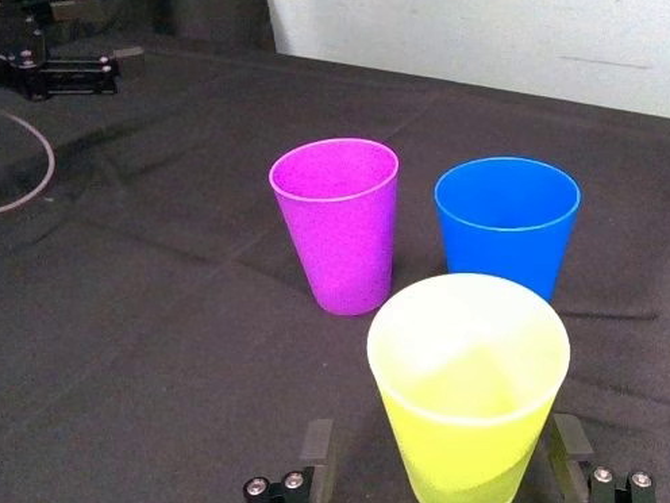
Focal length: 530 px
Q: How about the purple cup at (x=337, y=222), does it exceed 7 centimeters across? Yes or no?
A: No.
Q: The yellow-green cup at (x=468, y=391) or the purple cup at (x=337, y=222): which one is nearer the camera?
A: The yellow-green cup is in front.
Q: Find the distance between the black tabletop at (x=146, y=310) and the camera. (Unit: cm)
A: About 31.0 centimeters.
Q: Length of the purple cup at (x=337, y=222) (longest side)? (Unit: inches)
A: That's around 3.7 inches.
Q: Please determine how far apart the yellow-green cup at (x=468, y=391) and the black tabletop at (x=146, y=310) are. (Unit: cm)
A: Just about 20.5 centimeters.
